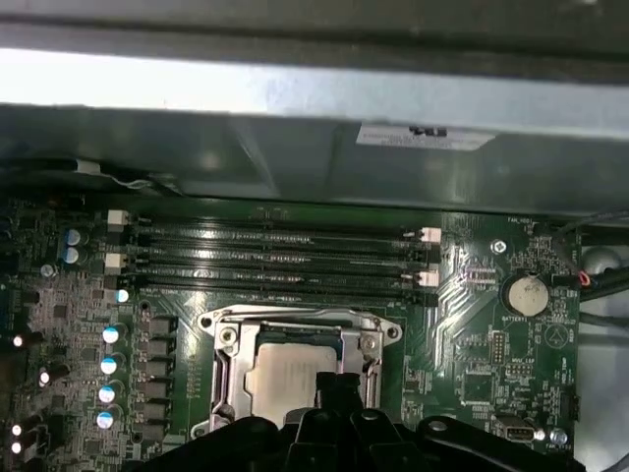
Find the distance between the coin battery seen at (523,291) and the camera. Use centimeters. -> 19.2
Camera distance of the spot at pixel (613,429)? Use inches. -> 8.3
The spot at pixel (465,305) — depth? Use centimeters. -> 19.8
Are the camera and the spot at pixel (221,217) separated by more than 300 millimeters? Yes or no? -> No
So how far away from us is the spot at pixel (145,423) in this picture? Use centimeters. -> 19.1
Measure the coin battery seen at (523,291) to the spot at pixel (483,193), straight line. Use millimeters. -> 72
